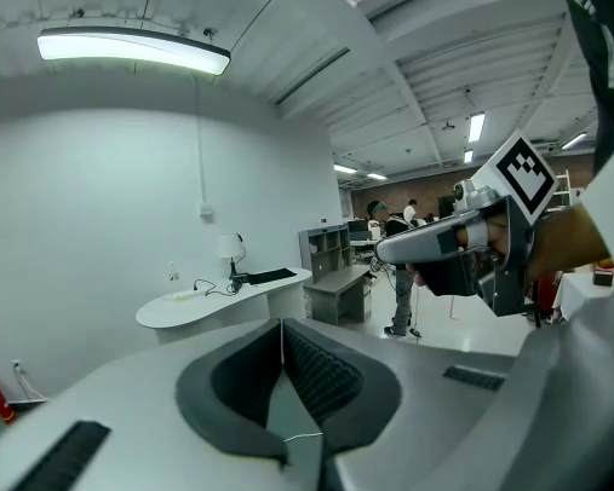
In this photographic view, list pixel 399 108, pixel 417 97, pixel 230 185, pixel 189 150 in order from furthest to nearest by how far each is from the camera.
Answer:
pixel 399 108, pixel 417 97, pixel 230 185, pixel 189 150

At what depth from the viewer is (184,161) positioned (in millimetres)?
1116

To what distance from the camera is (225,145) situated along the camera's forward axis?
1.359 metres

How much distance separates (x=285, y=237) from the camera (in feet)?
6.130

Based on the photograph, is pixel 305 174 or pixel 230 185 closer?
pixel 230 185

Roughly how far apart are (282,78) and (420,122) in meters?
2.126

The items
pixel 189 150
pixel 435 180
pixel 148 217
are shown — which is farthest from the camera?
pixel 435 180

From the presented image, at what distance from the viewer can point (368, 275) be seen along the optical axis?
2376 millimetres

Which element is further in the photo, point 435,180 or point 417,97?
point 435,180

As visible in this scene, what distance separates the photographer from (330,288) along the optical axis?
1941mm

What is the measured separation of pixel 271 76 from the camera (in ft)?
4.364

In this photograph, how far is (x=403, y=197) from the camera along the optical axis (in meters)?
5.144

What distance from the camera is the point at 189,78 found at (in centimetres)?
103.0

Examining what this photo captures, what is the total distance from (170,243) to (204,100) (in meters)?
1.289

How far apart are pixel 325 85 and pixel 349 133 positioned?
1.588 m

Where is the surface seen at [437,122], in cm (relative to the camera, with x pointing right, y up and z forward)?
(216.3, 189.9, 229.7)

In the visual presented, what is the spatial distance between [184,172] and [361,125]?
2742 mm

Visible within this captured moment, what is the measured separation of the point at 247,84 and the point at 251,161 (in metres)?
0.840

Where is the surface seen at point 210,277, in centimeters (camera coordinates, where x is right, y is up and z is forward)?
(-75.3, -26.3, 130.2)

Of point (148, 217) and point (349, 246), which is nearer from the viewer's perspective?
point (148, 217)

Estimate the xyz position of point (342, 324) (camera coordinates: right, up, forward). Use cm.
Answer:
(47.1, -103.5, 231.3)

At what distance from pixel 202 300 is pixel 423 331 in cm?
236.9

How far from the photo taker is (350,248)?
2607 mm
